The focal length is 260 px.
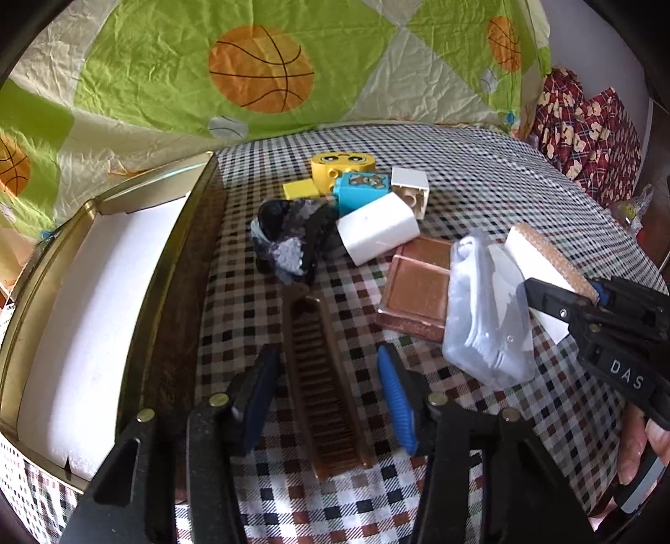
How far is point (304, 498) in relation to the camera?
3.13 inches

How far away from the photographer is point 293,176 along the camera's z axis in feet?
0.874

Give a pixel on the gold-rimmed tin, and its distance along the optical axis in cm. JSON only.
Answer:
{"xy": [176, 268], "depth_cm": 11.9}

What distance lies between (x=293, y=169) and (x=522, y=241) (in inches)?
9.94

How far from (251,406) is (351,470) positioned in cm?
5.5

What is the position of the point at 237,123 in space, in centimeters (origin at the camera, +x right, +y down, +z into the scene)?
(-14.2, -25.6, 32.6)

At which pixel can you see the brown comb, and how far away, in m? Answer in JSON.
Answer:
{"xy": [327, 384], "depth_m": 0.106}

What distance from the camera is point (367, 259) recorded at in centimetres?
15.9

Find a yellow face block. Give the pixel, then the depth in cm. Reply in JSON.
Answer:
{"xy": [341, 165], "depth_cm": 21.3}

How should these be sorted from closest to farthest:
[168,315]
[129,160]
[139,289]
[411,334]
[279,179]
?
[168,315] → [411,334] → [139,289] → [279,179] → [129,160]

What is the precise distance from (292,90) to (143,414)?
417 millimetres

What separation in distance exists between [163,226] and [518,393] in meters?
0.311

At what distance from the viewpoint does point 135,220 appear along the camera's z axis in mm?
226

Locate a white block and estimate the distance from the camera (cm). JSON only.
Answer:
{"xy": [413, 191], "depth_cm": 18.8}

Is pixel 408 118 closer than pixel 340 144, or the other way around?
pixel 340 144

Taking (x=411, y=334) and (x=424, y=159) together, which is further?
(x=424, y=159)

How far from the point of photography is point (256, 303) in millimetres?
151

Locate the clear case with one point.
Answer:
[485,309]

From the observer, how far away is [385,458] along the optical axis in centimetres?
9.2

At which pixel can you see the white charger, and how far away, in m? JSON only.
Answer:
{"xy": [377, 228], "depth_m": 0.149}

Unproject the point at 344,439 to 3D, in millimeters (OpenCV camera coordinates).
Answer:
(7, 62, 90)

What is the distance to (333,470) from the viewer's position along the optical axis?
8.3 cm

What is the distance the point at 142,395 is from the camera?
72 mm
